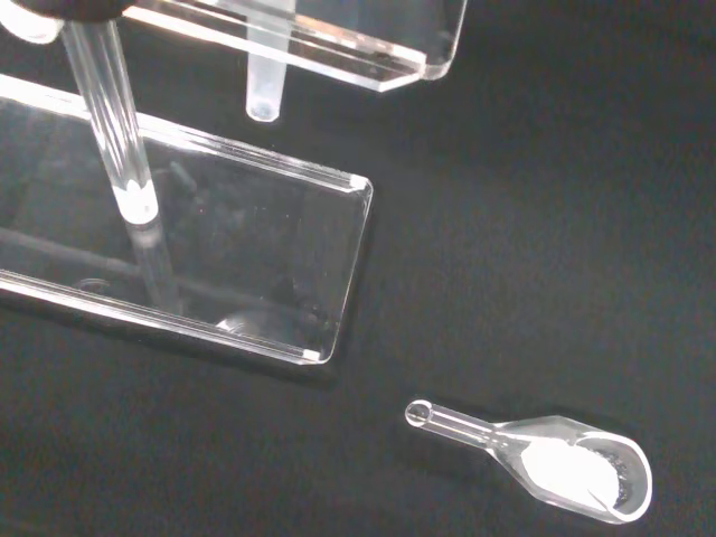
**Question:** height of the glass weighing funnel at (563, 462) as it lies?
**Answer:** Its top is 0.020 m up.

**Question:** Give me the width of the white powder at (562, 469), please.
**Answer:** roughly 0.023 m

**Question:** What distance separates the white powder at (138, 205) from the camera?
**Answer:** I'd estimate 0.295 m.

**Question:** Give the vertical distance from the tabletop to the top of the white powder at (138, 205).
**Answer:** Its top is 0.031 m up.

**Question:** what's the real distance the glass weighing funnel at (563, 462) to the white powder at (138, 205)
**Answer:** About 0.213 m, straight-line.

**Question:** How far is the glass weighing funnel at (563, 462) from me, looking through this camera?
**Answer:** That's 0.293 m.

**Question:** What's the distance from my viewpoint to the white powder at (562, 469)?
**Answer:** 0.292 m from the camera.

